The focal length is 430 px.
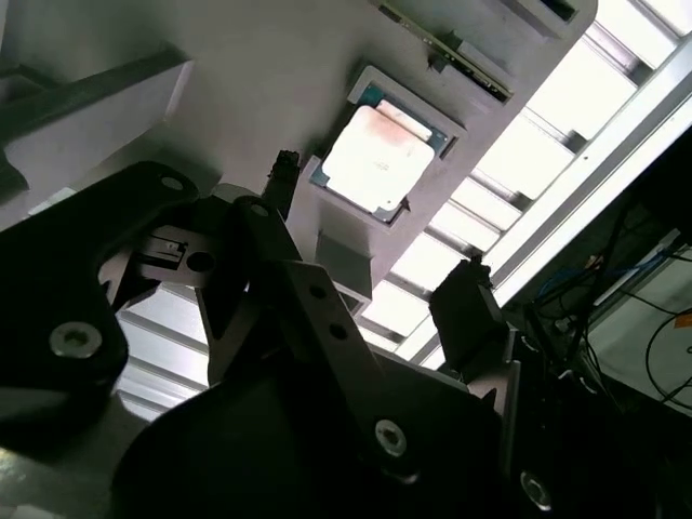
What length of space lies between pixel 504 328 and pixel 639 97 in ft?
0.533

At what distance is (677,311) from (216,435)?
57.08 inches

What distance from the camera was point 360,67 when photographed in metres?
0.195

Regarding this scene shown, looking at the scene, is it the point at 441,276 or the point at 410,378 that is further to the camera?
the point at 441,276

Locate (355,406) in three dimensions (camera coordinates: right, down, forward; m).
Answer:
(0.002, 0.023, 0.065)

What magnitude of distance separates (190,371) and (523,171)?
0.260 meters

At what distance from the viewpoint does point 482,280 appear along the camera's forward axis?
13.9 centimetres

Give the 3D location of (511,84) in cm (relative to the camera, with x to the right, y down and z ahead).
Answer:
(6.9, -7.1, 17.6)

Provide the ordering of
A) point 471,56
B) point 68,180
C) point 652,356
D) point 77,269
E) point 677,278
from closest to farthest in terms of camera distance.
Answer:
point 77,269 < point 68,180 < point 471,56 < point 677,278 < point 652,356

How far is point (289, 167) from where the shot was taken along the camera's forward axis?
13.6 cm

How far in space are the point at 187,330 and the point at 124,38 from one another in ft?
0.591

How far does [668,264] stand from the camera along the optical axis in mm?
1078

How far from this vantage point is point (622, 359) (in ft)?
4.180

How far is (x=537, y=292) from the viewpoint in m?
1.274

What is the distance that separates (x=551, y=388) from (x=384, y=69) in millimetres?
153

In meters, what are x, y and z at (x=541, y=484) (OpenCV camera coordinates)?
(0.032, 0.036, 0.068)

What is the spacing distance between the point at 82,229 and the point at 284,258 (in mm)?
40

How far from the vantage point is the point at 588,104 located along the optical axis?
20.9 cm

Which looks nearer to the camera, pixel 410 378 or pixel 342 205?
pixel 410 378

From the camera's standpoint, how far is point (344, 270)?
0.225 meters

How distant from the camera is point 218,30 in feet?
0.615

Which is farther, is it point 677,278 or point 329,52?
point 677,278

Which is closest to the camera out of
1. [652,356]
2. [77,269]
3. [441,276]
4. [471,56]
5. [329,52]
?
[77,269]
